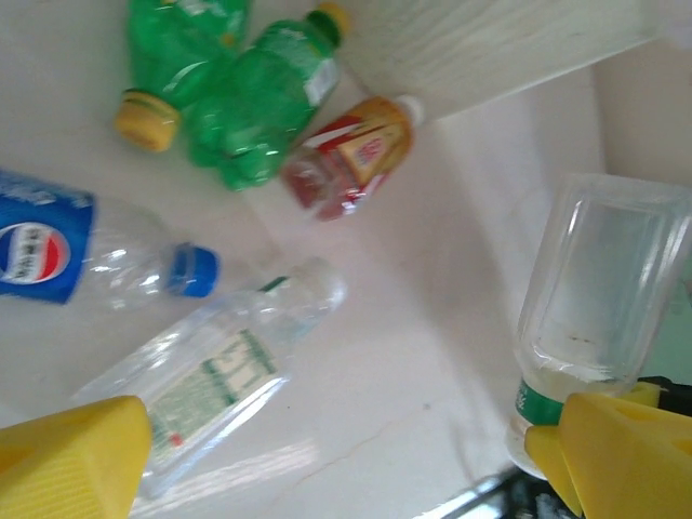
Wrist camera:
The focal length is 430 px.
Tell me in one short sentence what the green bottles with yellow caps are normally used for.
They are normally used for holding drinks.
What's the camera's distance to the blue-label bottle near (65, 254)? A rough figure will do.
18 cm
If I'm looking through this camera, how far away is the spot at pixel (573, 386)? A rough figure will do.
22 cm
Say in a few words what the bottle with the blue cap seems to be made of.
Clear plastic
What's the depth of the spot at pixel (630, 64) in this frame? A rough figure will do.
70 cm
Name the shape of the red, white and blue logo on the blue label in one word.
Circle
For this image, determine the depth of the amber bottle near (351, 157). A rough figure will do.
28 cm
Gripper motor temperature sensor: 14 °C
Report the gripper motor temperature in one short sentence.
The gripper motor temperature is 14 °C.
